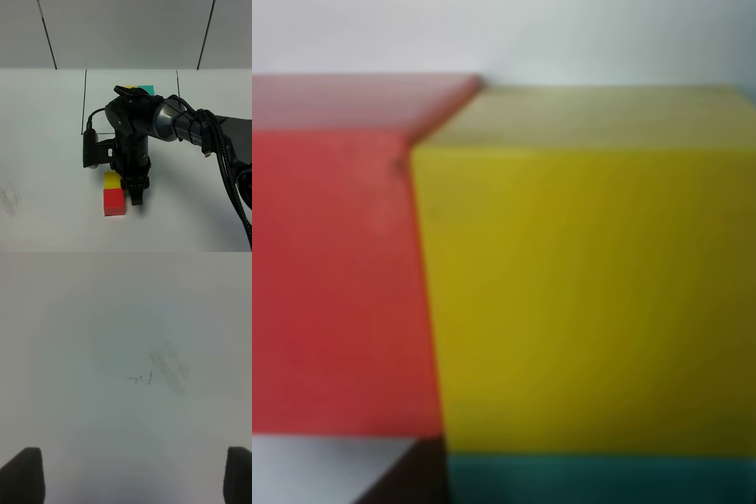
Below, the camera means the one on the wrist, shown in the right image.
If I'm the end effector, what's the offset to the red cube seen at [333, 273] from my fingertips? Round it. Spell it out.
left three centimetres, then up four centimetres, then back three centimetres
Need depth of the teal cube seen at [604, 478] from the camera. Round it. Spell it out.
nine centimetres
